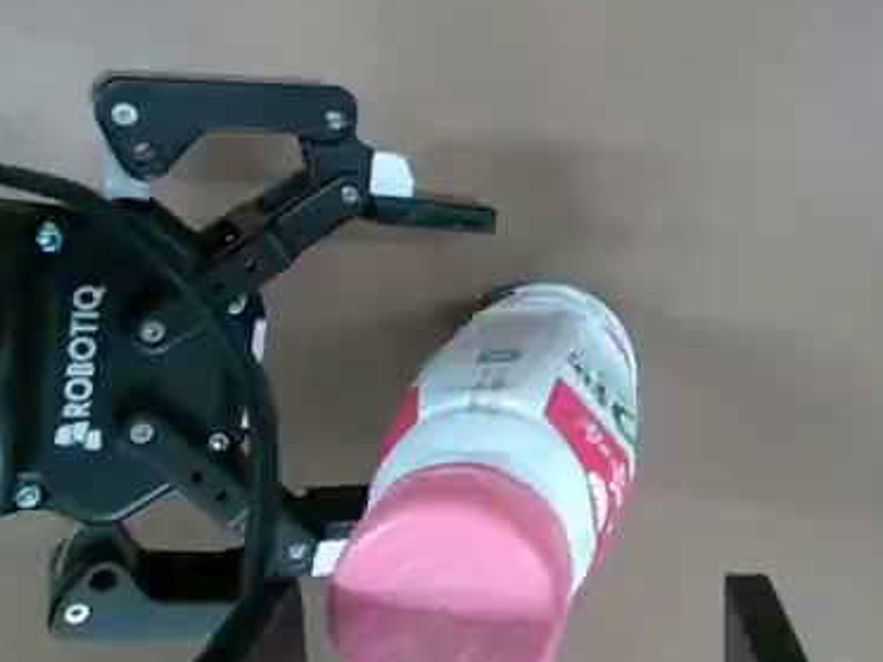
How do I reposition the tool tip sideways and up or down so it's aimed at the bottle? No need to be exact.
left by 3 mm and up by 19 mm
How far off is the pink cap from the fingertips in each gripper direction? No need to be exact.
left by 10 mm, up by 8 mm and back by 9 mm
